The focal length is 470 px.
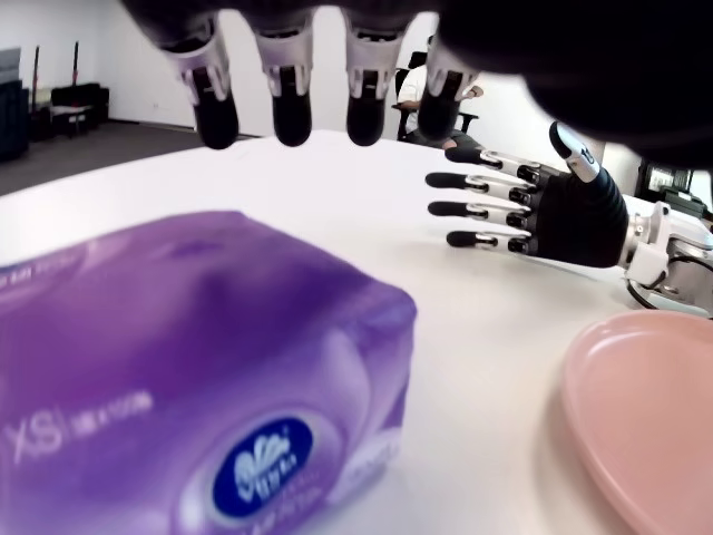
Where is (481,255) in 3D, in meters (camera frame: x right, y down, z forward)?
(0.099, -0.010, 0.355)

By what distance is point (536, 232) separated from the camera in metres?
0.308

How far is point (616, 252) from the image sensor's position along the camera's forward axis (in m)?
0.284

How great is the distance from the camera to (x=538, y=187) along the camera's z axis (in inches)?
11.65

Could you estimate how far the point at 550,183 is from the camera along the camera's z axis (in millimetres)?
287

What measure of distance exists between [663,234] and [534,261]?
4.65 inches

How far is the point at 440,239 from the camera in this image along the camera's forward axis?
1.258ft

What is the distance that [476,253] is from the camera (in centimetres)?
36.1

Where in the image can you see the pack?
(189,379)

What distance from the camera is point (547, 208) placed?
0.295 metres

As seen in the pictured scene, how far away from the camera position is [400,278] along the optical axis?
306 mm

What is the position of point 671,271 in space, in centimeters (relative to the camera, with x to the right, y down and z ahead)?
(22.3, 0.2, 26.4)

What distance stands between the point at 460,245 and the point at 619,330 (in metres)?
0.149
